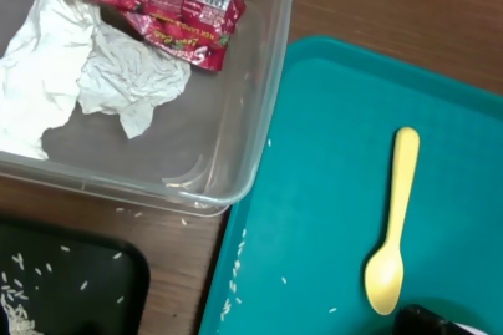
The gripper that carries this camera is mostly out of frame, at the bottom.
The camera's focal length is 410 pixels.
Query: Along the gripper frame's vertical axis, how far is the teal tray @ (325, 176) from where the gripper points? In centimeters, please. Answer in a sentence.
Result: It's 7.9cm down.
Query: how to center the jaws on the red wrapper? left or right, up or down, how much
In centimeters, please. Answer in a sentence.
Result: Slide 2.9cm left and 5.6cm up.
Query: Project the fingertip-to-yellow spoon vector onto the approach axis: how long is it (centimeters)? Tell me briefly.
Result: Approximately 20.6cm.
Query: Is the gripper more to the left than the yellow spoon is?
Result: Yes
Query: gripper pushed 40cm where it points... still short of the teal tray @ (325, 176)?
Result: No
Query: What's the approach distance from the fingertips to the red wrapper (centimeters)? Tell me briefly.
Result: Approx. 26.7cm.
